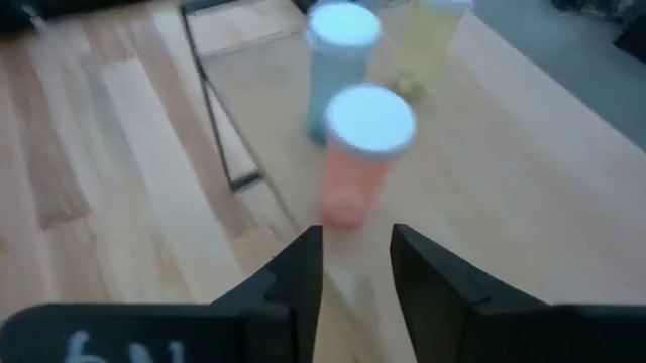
the orange bottle near column 360, row 151 distance to camera: 0.10 meters
pixel column 188, row 341 distance to camera: 0.04 meters
pixel column 300, row 185 distance to camera: 0.16 meters
